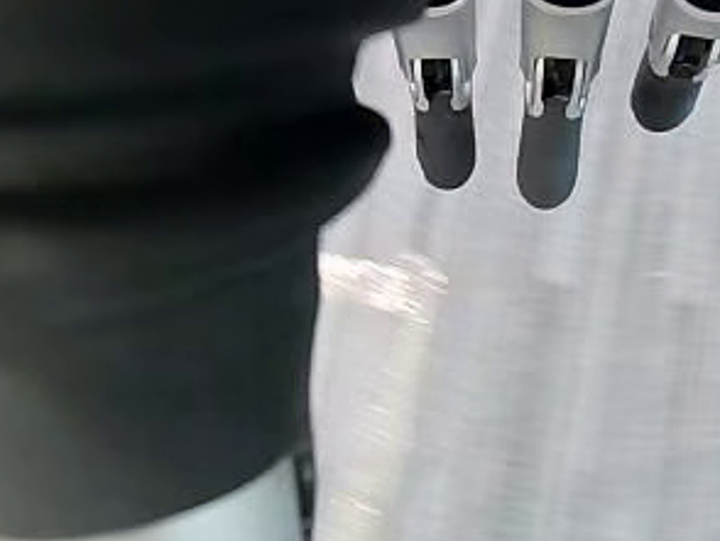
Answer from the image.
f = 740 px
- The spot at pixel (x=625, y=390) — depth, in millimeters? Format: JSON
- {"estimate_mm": 518}
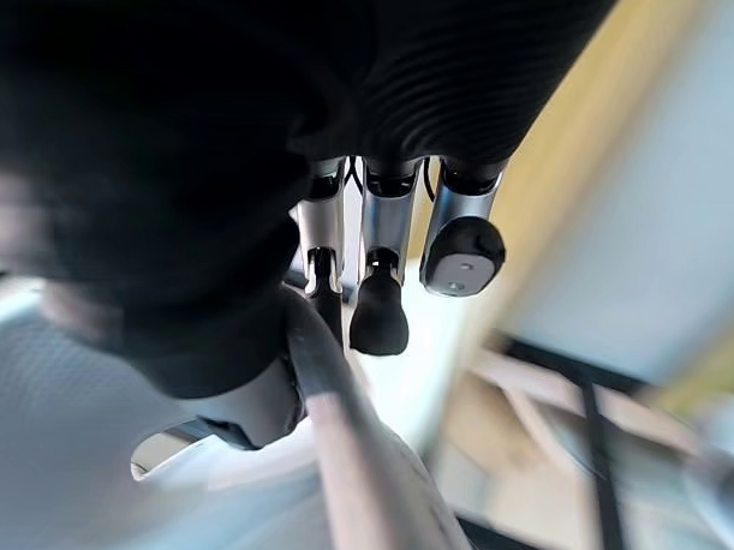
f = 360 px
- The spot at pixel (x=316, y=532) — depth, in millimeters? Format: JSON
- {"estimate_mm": 107}
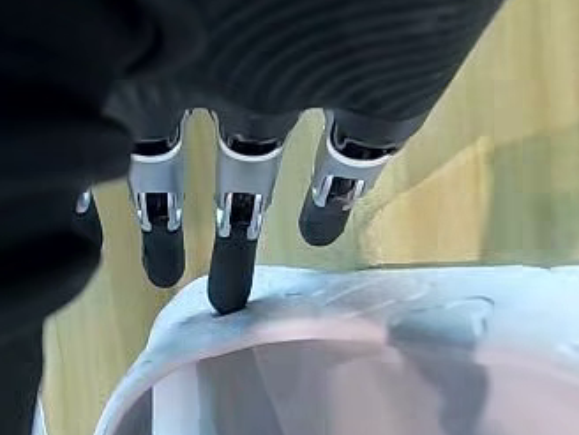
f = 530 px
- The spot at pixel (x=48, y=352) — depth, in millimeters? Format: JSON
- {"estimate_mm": 219}
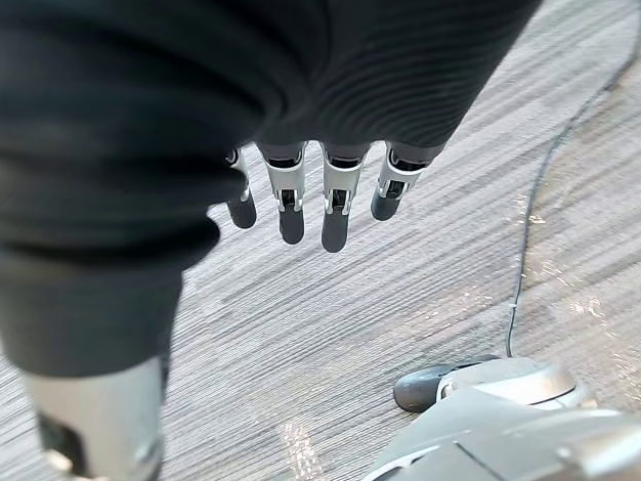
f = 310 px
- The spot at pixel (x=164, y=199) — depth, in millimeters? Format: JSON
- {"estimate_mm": 47}
